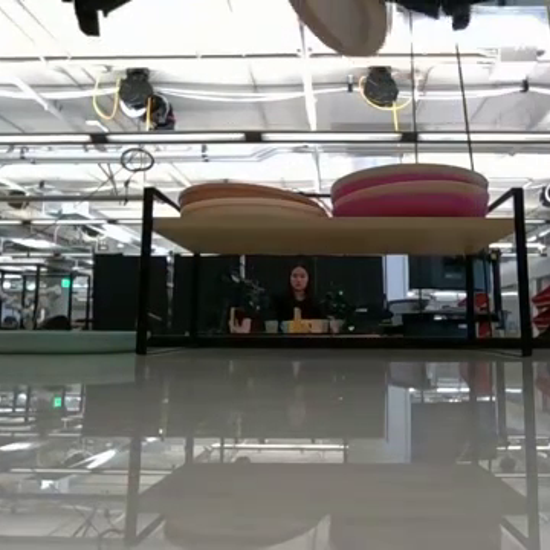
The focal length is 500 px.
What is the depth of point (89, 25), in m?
0.536
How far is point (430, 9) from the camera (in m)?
0.555
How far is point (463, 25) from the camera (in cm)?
59.9
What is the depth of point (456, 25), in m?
0.596
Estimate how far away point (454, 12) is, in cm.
61.4
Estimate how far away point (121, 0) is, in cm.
51.4
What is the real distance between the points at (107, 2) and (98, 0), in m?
0.015
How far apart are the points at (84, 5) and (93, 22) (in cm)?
2.1
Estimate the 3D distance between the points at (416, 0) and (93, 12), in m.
0.359
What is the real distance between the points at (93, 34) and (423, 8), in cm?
36.9
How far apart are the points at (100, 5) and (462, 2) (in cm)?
38.2
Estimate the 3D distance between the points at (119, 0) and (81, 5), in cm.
4.9
